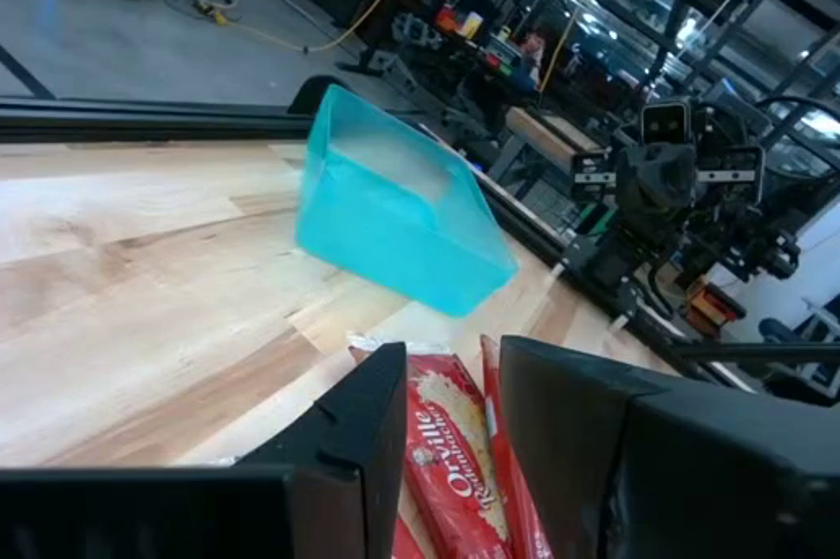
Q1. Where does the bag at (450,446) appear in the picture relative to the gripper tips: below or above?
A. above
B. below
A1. B

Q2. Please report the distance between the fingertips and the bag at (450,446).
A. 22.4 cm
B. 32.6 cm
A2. A

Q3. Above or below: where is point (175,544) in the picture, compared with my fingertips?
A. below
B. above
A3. A

